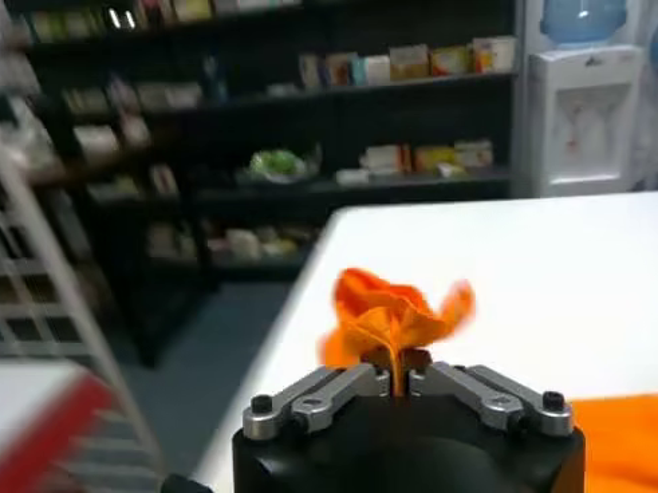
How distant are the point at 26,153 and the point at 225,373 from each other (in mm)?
991

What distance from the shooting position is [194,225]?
2.00 metres

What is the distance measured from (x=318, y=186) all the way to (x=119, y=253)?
1268 mm

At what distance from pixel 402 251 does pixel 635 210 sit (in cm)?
30.9

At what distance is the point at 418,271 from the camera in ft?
1.63

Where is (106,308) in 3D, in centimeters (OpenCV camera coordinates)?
(-102.6, 28.9, 214.0)

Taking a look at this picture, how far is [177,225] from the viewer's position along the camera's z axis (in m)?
2.35

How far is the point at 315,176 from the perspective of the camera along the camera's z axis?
1.95 metres

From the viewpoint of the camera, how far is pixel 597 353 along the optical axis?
0.34m

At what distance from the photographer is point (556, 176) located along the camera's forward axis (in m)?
1.53

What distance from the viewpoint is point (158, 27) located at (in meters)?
1.73

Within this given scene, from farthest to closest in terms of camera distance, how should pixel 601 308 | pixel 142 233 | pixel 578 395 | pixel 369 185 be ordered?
pixel 142 233 → pixel 369 185 → pixel 601 308 → pixel 578 395

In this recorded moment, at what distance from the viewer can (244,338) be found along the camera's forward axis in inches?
74.44

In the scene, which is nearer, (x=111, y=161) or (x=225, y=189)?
(x=111, y=161)

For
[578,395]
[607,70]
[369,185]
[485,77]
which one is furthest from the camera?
[369,185]

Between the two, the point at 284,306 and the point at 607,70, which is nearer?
the point at 607,70

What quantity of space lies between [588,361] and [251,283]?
6.762 ft

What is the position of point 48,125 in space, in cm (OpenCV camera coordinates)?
(-84.3, -36.7, 141.5)

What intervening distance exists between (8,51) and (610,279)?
2.60 m

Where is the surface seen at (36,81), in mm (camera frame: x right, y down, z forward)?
(-1379, -784, 2225)

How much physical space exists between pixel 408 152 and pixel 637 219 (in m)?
1.41

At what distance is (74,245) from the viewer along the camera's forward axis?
2.43 m

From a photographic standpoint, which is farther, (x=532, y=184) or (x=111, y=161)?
(x=532, y=184)
